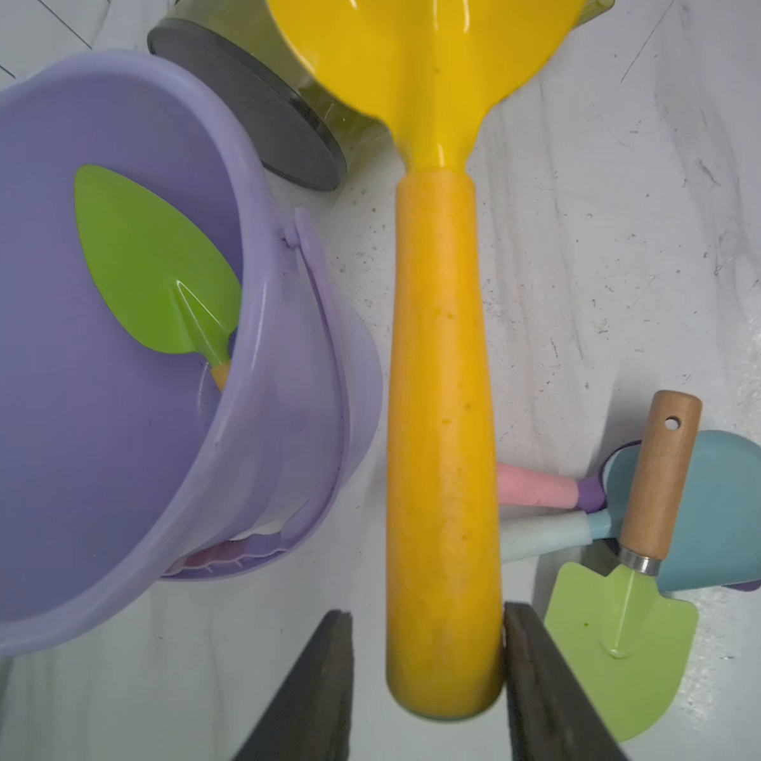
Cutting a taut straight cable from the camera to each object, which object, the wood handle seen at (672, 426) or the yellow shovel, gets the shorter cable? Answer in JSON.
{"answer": "the yellow shovel"}
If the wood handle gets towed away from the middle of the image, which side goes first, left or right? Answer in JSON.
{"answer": "right"}
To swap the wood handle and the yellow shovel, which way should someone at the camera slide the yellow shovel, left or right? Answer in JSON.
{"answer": "right"}
